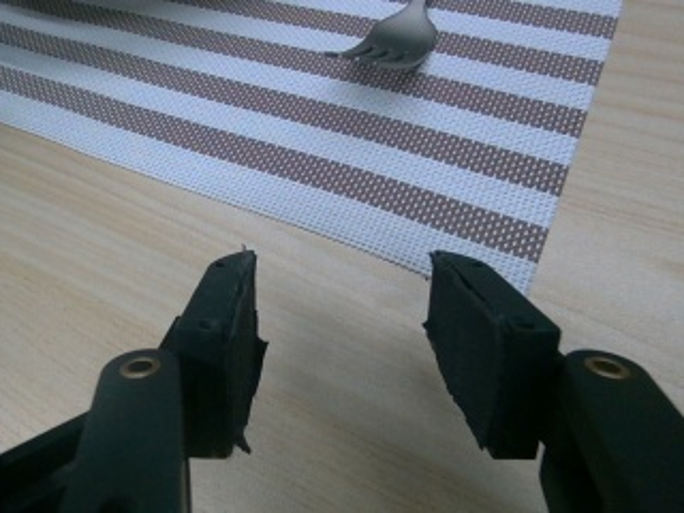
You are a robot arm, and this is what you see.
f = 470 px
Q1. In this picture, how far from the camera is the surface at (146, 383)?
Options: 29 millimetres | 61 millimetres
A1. 61 millimetres

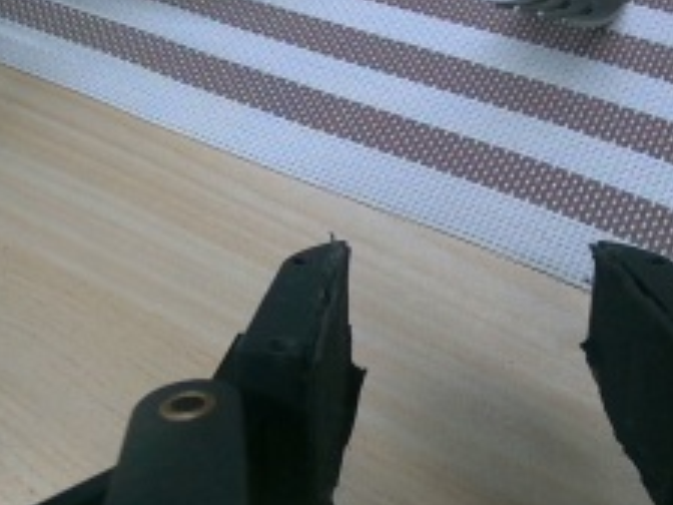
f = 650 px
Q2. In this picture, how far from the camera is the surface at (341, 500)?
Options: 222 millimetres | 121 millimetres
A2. 121 millimetres

